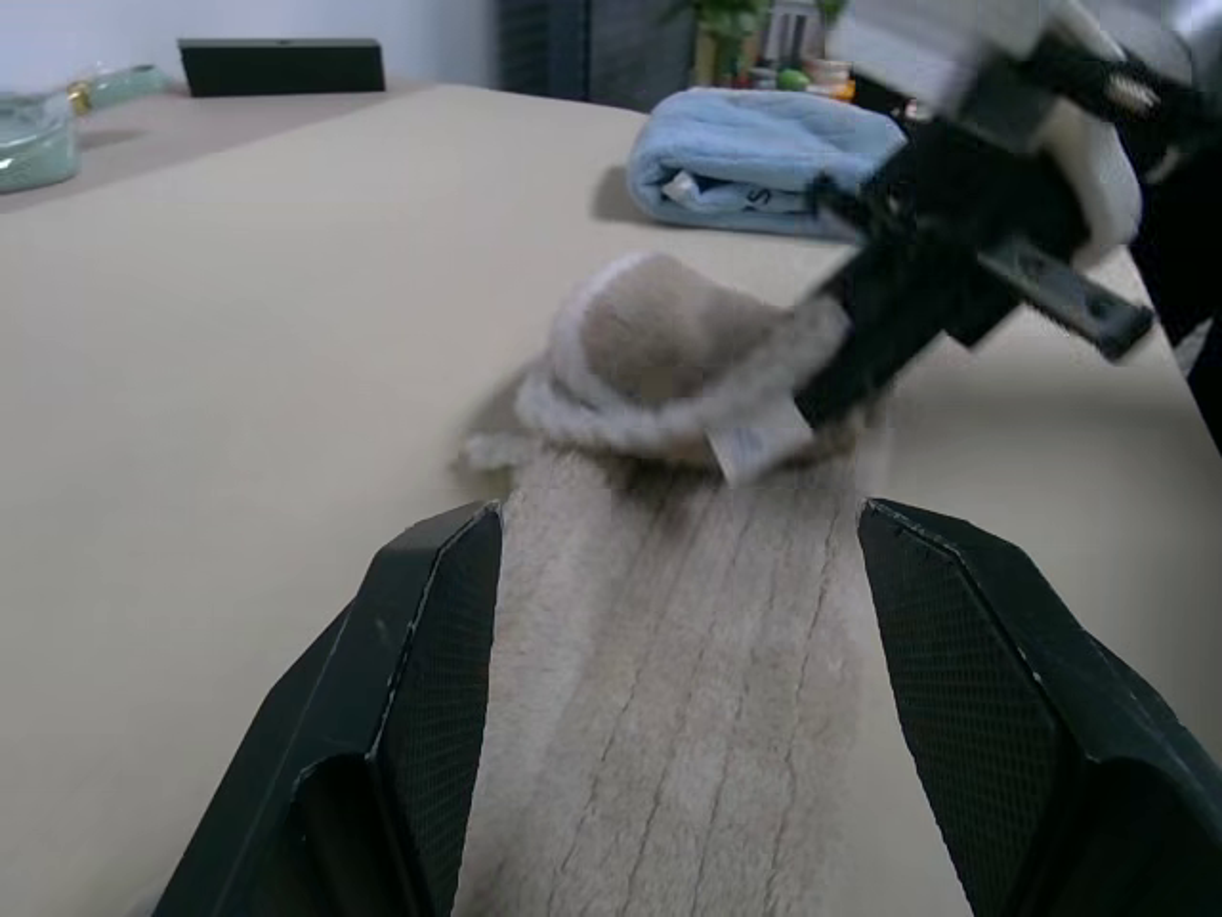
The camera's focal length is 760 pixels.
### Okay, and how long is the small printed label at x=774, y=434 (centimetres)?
2.6 centimetres

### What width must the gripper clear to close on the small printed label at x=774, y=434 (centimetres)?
1.4 centimetres

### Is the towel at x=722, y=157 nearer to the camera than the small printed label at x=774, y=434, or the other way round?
The small printed label

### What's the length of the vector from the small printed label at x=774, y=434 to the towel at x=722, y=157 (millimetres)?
275 millimetres

